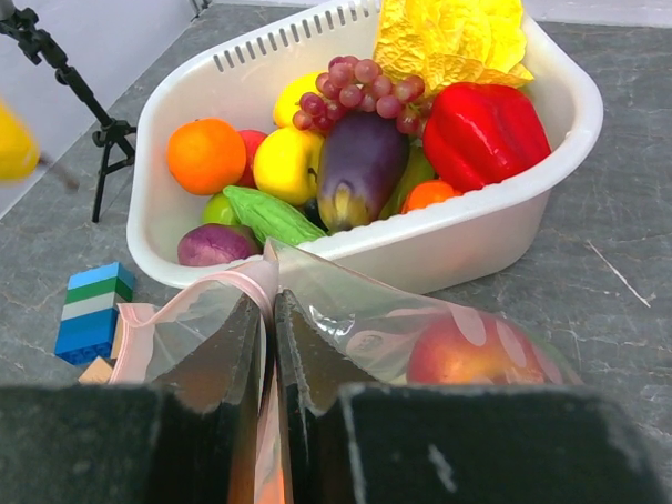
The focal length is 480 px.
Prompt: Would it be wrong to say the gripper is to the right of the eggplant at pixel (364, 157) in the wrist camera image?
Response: yes

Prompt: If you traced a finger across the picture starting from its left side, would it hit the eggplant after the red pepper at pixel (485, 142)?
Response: no

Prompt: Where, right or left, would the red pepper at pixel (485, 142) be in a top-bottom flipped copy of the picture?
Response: right

